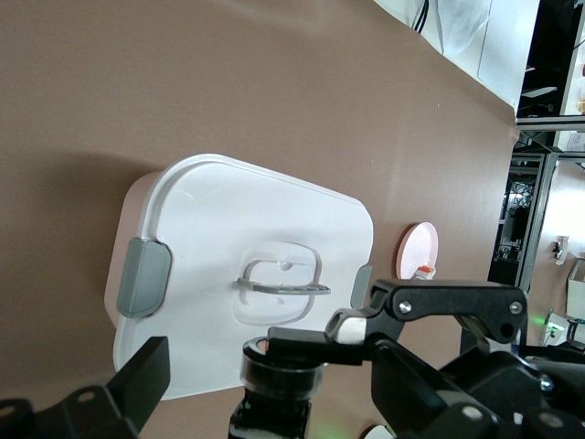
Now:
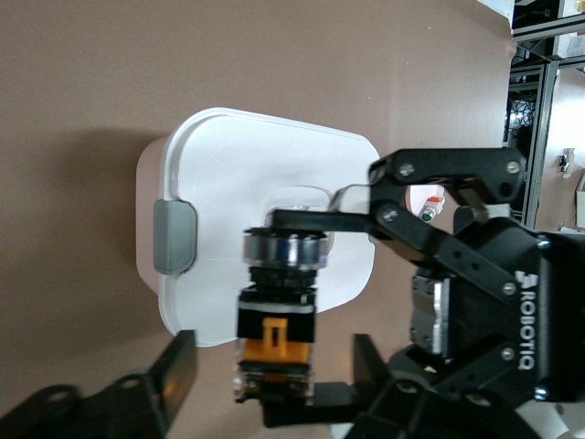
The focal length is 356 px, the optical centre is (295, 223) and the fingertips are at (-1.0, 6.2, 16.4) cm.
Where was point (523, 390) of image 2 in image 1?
out of view
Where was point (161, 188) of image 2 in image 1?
[140, 226]
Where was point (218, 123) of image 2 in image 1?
[212, 169]
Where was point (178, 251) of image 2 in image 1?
[145, 293]
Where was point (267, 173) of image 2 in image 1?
[254, 225]
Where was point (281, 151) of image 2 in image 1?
[271, 205]
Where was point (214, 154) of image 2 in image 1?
[201, 199]
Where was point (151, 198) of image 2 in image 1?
[130, 232]
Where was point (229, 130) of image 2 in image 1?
[222, 178]
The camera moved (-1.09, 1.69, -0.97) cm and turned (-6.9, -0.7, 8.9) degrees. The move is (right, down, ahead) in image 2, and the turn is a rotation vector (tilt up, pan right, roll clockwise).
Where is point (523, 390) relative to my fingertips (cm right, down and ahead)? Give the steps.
Match in image 1: out of view, so can't triangulate
Depth ≈ 14.7 cm
Right of the camera = (x − centre x) × depth ÷ focal length = (523 − 295) × 14.7 ÷ 356 = 9.4 cm
Down from the camera = (y − centre y) × depth ÷ focal length = (390 − 223) × 14.7 ÷ 356 = 6.9 cm
Offset = (right, down, depth) − fingertips = (9.4, 6.9, 14.7) − (-1.0, 6.2, 16.4) = (10.4, 0.7, -1.7) cm
Would the fingertips close on that exact spot? no
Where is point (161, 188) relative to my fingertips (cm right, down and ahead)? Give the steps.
Match in image 1: (140, 226)
Lens distortion: small
Without the rotation = (140, 226) rotated by (6.9, 0.7, -8.9) degrees = (144, 207)
Shift in y = 207 − 188 = 19 px
Pixels from centre = 207 − 223 = -16 px
Depth = (focal length × move down − pixels from centre × move ahead) ÷ shift = (356 × 1.69 − (-16) × (-0.97)) ÷ 19 = (601.64 − 15.52) ÷ 19 = 586.12 ÷ 19 = 30.8 cm
Right of the camera = (x − centre x) × depth ÷ focal length = (161 − 295) × 30.8 ÷ 356 = -11.6 cm
Down from the camera = (y − centre y) × depth ÷ focal length = (188 − 223) × 30.8 ÷ 356 = -3.0 cm
Offset = (right, down, depth) − fingertips = (-11.6, -3.0, 30.8) − (-1.0, 6.2, 16.4) = (-10.6, -9.2, 14.4) cm
Would the fingertips close on that exact spot? no
